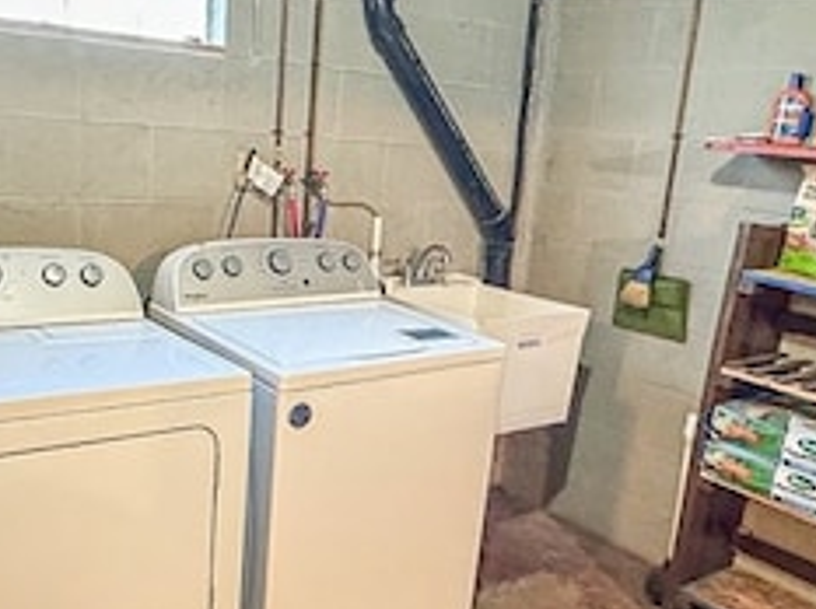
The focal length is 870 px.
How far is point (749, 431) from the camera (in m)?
2.55
